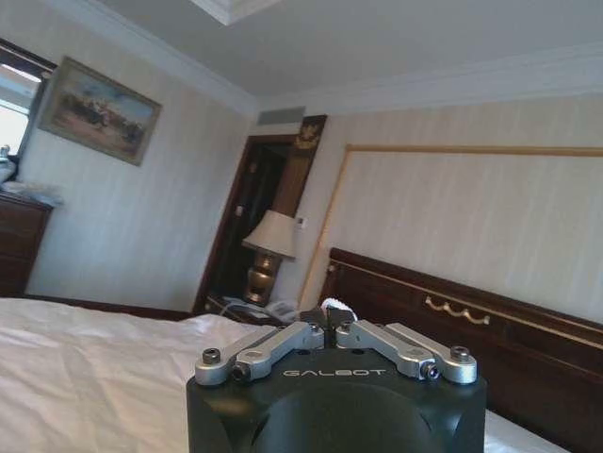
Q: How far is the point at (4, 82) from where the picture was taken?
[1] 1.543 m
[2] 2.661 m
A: 2
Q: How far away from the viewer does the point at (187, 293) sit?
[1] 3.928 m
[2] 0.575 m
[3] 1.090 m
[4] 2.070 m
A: 1
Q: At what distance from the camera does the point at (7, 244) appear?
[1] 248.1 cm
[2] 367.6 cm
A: 1
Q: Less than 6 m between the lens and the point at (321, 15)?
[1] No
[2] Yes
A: 2
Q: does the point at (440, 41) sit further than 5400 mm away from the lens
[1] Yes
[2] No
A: 2
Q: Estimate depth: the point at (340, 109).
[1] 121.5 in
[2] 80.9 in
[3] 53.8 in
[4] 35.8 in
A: 1
